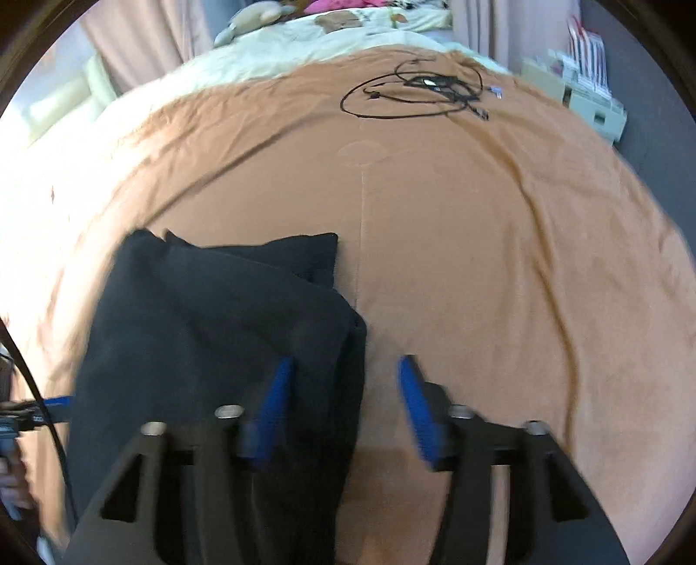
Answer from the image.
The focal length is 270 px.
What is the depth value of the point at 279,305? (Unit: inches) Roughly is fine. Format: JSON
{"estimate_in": 7}
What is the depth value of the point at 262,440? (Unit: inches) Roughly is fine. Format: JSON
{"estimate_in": 3}
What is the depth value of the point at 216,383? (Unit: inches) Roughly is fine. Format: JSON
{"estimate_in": 6}
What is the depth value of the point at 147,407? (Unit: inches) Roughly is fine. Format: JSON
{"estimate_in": 6}
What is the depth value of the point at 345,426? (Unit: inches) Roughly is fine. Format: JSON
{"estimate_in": 5}
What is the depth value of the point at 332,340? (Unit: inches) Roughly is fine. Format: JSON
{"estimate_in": 6}
